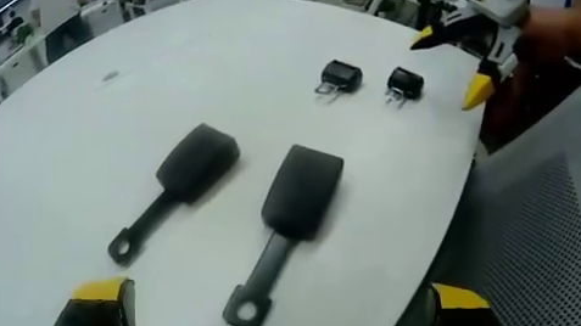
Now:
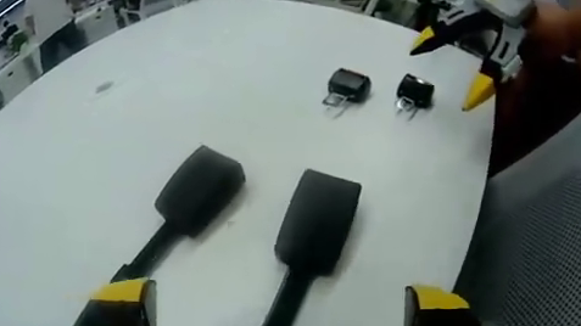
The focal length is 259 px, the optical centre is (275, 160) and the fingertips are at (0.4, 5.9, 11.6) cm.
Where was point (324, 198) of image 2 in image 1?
[308, 171]
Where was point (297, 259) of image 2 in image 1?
[281, 225]
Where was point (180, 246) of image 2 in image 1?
[177, 212]
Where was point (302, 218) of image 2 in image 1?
[287, 188]
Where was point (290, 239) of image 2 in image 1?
[275, 206]
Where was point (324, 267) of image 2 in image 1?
[306, 232]
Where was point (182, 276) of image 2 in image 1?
[176, 240]
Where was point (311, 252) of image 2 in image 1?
[293, 219]
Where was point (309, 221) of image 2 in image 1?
[294, 191]
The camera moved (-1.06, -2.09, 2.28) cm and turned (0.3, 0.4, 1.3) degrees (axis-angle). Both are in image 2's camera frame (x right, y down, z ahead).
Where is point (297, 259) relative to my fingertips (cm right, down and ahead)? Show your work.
Same point in image 1: (281, 225)
Lens distortion: too large to triangulate
Depth by eye ≈ 17.0 cm
Right of the camera ≈ 1.6 cm
Down from the camera ≈ 6.9 cm
From the fingertips = (right, down, depth) - fingertips = (1.6, 6.9, 17.0) - (0.4, 5.9, 11.6) = (1.2, 1.0, 5.4) cm
Between the fingers? no
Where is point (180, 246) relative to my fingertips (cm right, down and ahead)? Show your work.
Same point in image 1: (177, 212)
Lens distortion: too large to triangulate
Depth by eye ≈ 19.1 cm
Right of the camera ≈ -7.6 cm
Down from the camera ≈ 6.9 cm
From the fingertips = (right, down, depth) - fingertips = (-7.6, 6.9, 19.1) - (0.4, 5.9, 11.6) = (-8.0, 1.0, 7.5) cm
Between the fingers? no
